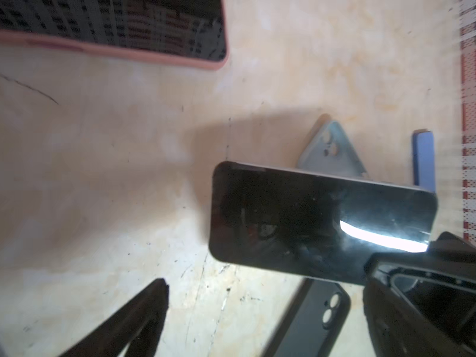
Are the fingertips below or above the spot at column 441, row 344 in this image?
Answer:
above
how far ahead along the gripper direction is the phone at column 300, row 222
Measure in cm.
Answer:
4.3
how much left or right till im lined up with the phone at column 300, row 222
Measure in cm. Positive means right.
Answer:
2.4
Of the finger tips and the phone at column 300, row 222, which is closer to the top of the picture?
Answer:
the phone at column 300, row 222
